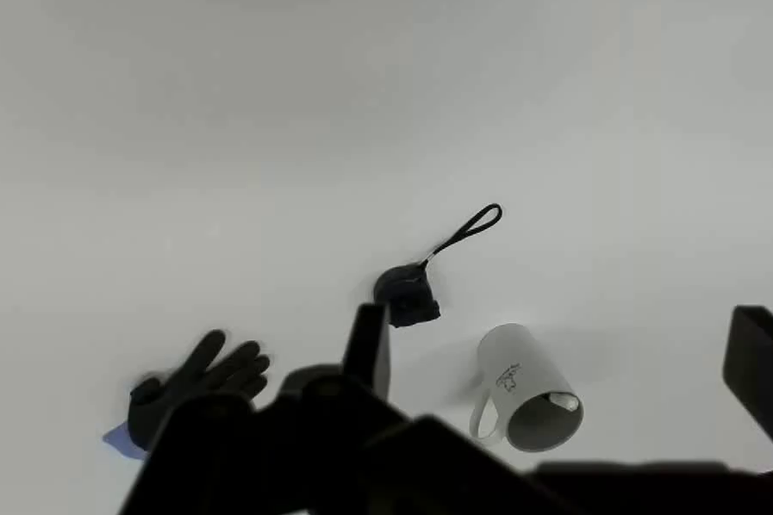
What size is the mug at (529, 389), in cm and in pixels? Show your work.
Real size ≈ 12.0 cm
Endpoints: (523, 450), (535, 339)
Size in the image = √((535 − 523)² + (450 − 339)²) = 112 px
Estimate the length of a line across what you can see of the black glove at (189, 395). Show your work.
Real size ≈ 16.1 cm
Endpoints: (131, 439), (258, 344)
Size in the image = √((258 − 131)² + (439 − 344)²) = 159 px
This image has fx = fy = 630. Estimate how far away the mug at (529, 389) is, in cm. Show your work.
Depth = focal length × real size / size in the image = 630 × 12.0 / 112 = 67.5 cm
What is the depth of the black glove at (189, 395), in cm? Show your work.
Depth = focal length × real size / size in the image = 630 × 16.1 / 159 = 63.8 cm
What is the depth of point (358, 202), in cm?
61.3
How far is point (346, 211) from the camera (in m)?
0.61
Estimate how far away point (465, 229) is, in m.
0.66
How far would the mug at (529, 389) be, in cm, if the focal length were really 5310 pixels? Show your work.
Depth = focal length × real size / size in the image = 5310 × 12.0 / 112 = 568.9 cm
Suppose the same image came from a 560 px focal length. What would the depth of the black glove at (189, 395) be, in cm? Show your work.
Depth = focal length × real size / size in the image = 560 × 16.1 / 159 = 56.7 cm
